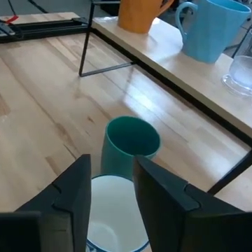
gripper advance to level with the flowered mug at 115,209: 3.6 in
